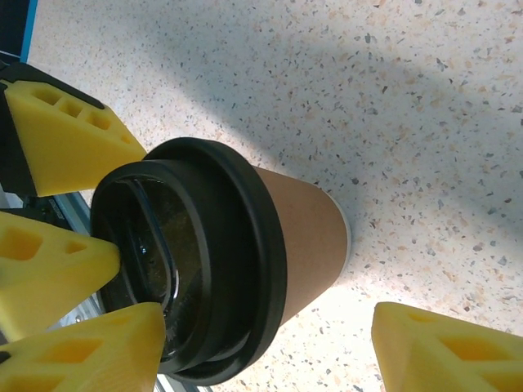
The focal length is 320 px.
Must the end effector translate rightward to align with the top black lid at pixel (188,212)? Return a boolean.
Answer:
False
Give me the depth of the top black lid at pixel (188,212).
Answer:
3.6 in
wrist view, how much up or down to line the jaws with the top black lid at pixel (188,212)?
Answer:
1.1 in up
